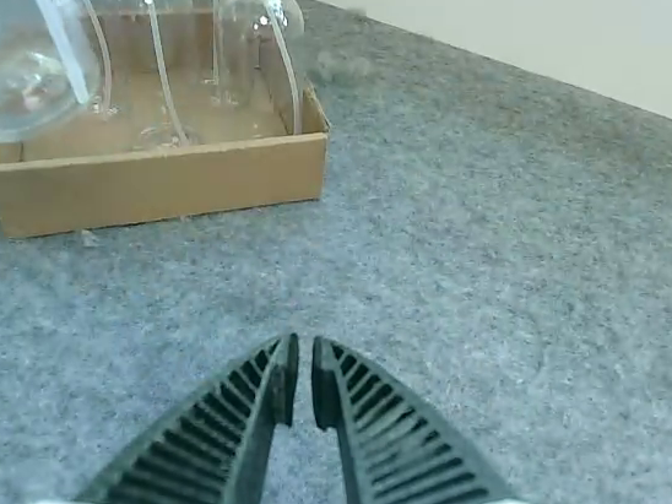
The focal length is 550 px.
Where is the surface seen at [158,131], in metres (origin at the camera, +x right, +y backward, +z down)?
(-0.105, -0.328, -0.071)

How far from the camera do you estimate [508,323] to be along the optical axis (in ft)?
0.832

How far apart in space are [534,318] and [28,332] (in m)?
0.217

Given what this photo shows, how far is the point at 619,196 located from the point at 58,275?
0.305 metres

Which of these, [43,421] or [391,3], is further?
[391,3]

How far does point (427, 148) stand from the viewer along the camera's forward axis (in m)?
0.344

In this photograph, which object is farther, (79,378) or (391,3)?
(391,3)

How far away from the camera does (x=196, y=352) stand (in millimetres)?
225

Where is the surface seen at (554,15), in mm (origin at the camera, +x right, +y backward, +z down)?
(153, -384, -166)

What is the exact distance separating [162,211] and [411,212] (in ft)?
0.423

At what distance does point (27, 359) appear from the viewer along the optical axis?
0.217m

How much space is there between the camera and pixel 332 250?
27.3 cm

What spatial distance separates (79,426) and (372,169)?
0.201m

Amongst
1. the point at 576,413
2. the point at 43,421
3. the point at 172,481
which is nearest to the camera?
the point at 172,481

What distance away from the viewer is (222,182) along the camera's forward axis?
26.2cm

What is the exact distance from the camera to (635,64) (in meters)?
0.375

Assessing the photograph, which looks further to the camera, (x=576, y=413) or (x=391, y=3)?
(x=391, y=3)

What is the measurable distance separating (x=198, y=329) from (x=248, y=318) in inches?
0.84

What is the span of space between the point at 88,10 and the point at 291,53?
0.117 metres

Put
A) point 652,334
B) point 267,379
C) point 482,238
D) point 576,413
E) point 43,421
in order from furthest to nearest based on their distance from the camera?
point 482,238
point 652,334
point 576,413
point 43,421
point 267,379

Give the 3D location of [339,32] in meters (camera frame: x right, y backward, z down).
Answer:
(0.003, -0.449, -0.179)

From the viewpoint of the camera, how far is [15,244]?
25.4cm

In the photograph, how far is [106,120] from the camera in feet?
1.082
